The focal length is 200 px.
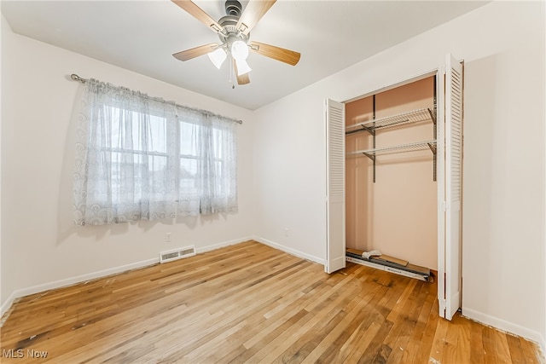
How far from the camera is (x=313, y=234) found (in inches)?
118

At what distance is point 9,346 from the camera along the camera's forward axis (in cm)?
140

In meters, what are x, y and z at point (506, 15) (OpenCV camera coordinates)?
(1.85, -1.32, 1.57)

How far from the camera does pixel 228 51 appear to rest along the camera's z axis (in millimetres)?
1874

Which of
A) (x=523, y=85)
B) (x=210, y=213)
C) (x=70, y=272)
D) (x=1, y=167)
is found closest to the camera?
(x=523, y=85)

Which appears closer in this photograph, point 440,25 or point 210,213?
point 440,25

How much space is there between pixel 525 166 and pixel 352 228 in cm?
207

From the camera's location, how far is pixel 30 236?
81.4 inches

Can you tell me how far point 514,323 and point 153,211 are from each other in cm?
381

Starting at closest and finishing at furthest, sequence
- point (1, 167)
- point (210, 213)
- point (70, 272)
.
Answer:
1. point (1, 167)
2. point (70, 272)
3. point (210, 213)

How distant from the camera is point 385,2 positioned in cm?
164

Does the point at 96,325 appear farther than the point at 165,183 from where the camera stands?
No

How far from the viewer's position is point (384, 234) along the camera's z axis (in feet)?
9.55

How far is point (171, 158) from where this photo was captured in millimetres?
2951

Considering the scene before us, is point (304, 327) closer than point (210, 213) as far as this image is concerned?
Yes

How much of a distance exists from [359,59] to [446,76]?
3.62ft

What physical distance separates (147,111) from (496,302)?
165 inches

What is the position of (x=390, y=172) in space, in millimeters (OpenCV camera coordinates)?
(1688, -135, 2848)

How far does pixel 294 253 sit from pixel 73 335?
2549 millimetres

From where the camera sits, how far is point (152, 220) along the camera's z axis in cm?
283

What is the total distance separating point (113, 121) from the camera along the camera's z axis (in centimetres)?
248

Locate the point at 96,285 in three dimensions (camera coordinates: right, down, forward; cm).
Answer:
(-201, 118, 226)

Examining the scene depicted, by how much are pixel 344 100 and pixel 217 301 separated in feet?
9.25
